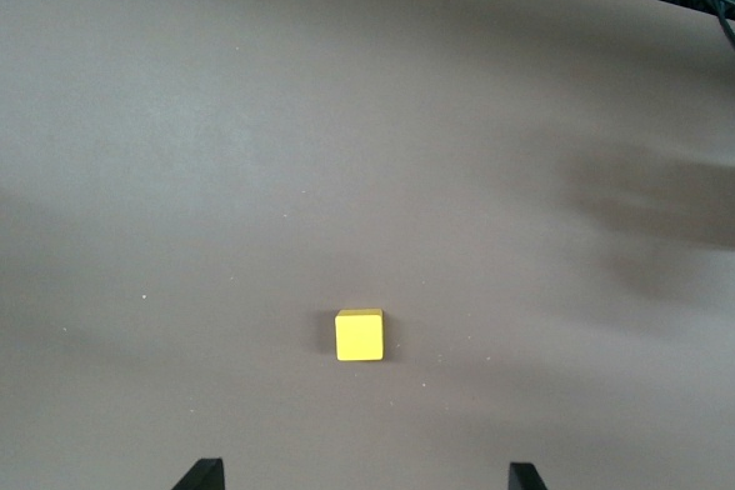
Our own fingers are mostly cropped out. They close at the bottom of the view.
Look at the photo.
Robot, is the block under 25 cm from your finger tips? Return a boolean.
false
